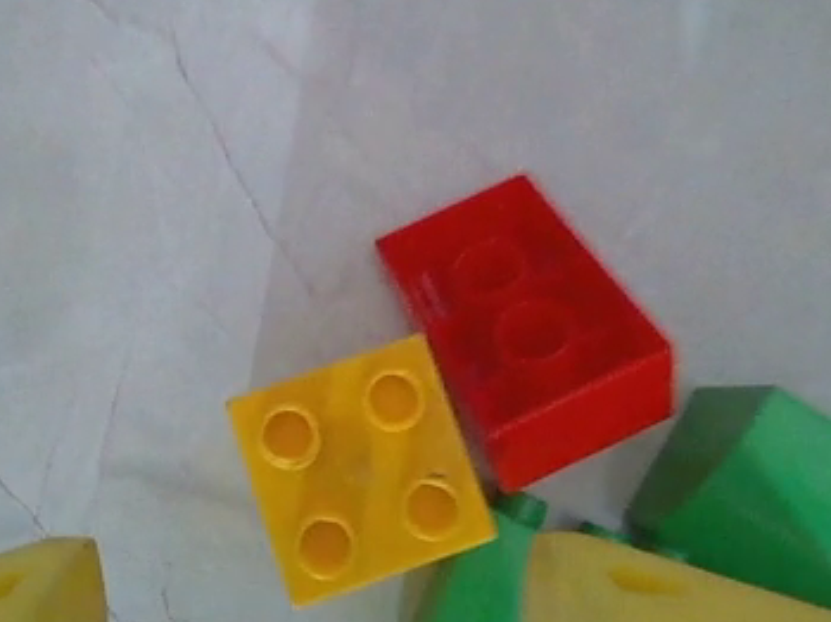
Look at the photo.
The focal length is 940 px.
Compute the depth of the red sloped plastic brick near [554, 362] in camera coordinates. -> 14.7 centimeters
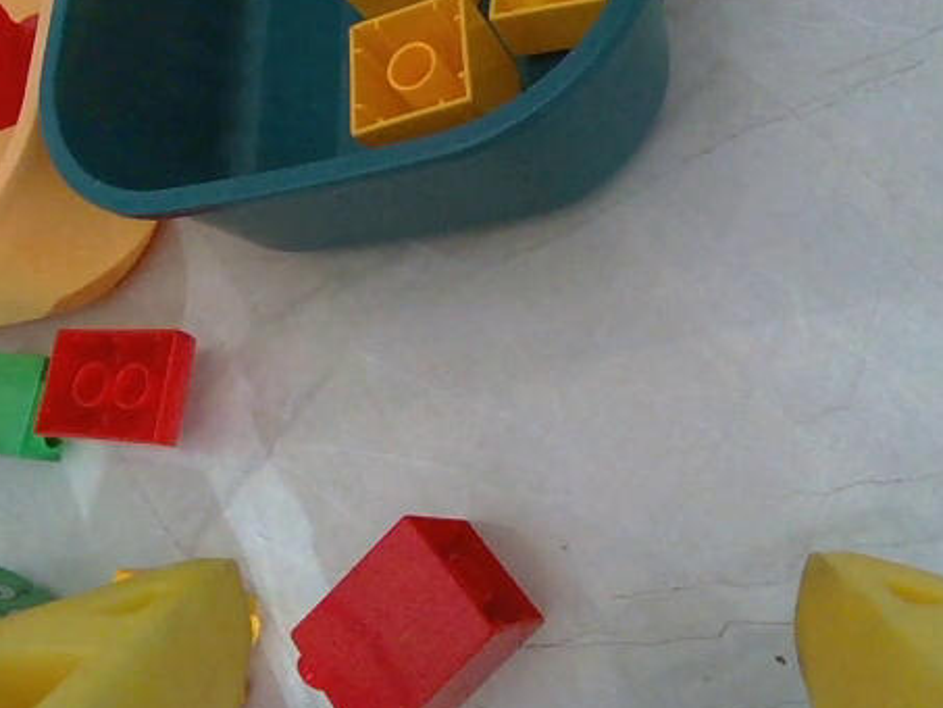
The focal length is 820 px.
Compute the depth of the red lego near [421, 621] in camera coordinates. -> 16.8 centimeters
